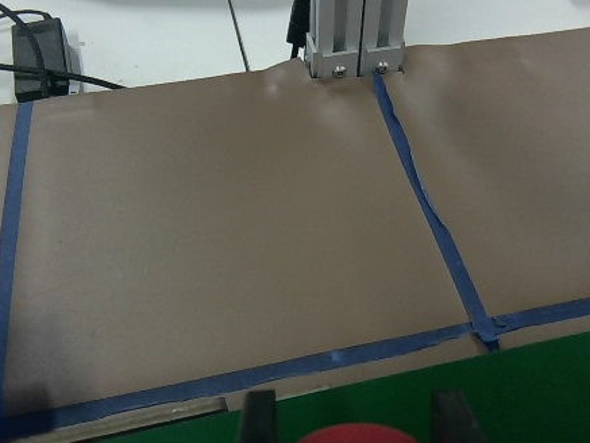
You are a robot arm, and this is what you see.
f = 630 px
> Work out how far the surface at (11,65) is from the camera's viewpoint. A rough figure will do.
The distance from the camera to the surface at (11,65) is 20 inches.
> Could you check if the surface at (224,300) is closer to the camera than 7 inches? True or false?
False
> what depth is the surface at (43,259) at
A rough figure will do.
Relative to the camera, the surface at (43,259) sits at a depth of 14 inches.
> what is distance of the surface at (365,87) to the camera
A rough figure will do.
The surface at (365,87) appears at a camera distance of 18 inches.
> What depth does the camera see the surface at (68,351) at? A rough figure will do.
The distance from the camera to the surface at (68,351) is 13 inches.
> How far off is the surface at (502,363) from whoever took this picture? A rough figure will do.
Seen from the camera, the surface at (502,363) lies at a depth of 9 inches.
